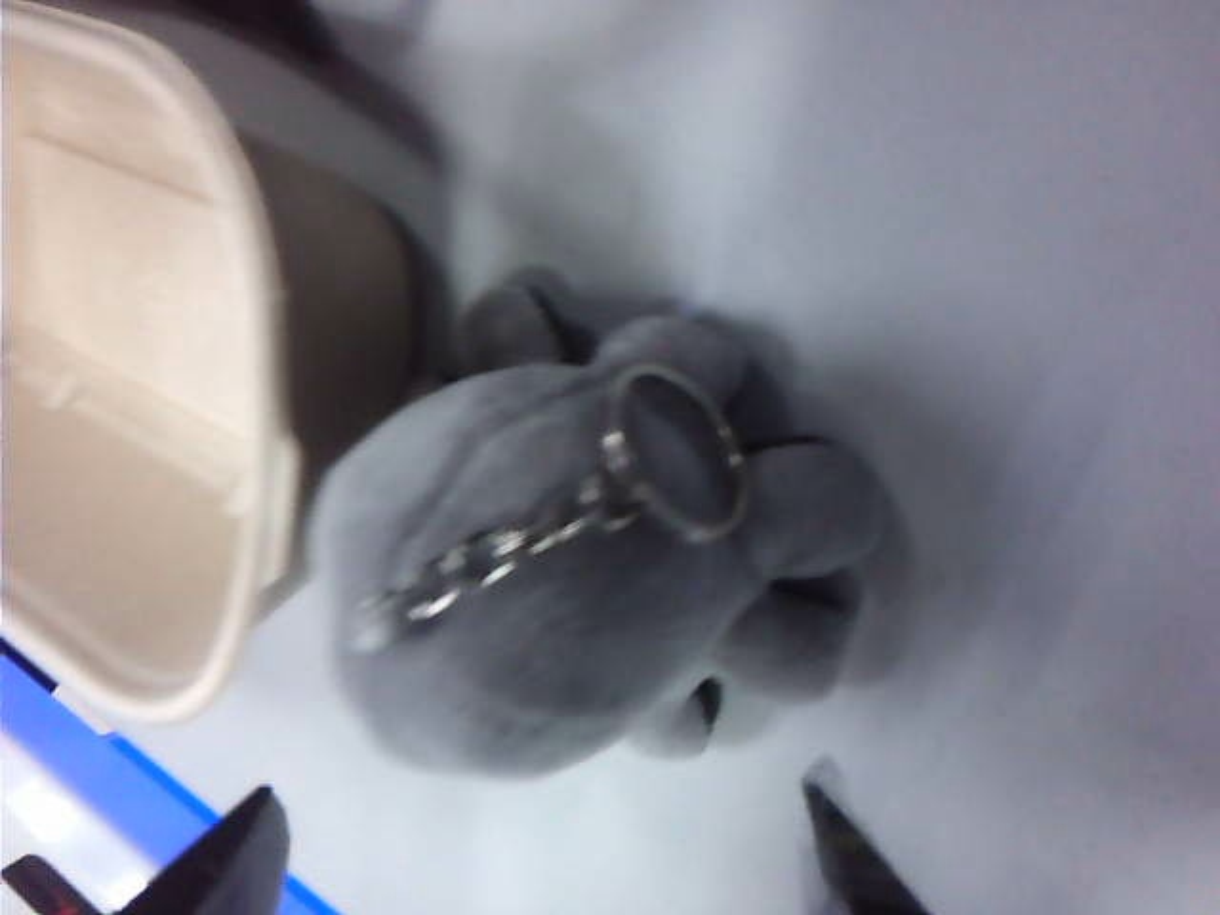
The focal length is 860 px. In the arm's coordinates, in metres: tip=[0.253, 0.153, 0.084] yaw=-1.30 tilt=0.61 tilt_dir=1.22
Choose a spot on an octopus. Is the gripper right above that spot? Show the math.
Octopus: pixel (555, 610)
Going straight down, the gripper lands at: (600, 740)
Error right in the picture ≈ -0.004 m
Error up in the picture ≈ 0.018 m
Picture right, in the arm's axes = (cos(yaw), sin(yaw)) = (cos(-1.30), sin(-1.30)) = (0.267, -0.964)
Picture up, in the arm's axes = (-sin(yaw), cos(yaw)) = (0.964, 0.267)
Move = error right × picture right + error up × picture up = -0.004 × (0.267, -0.964) + 0.018 × (0.964, 0.267) = (0.016, 0.009) m
New position = tip + move = (0.253, 0.153) + (0.016, 0.009) = (0.269, 0.162) m
Distance to move = √(0.016² + 0.009²) = 0.018 m
Lined up (within 0.02 m)? 0.018 < 0.02, so yes
